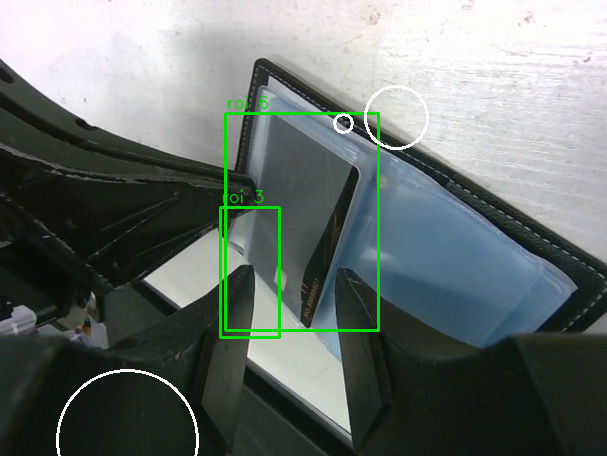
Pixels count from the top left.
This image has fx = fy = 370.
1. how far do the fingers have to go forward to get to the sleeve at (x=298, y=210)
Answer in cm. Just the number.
3.0
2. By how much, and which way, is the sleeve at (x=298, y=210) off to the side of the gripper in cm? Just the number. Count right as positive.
0.2
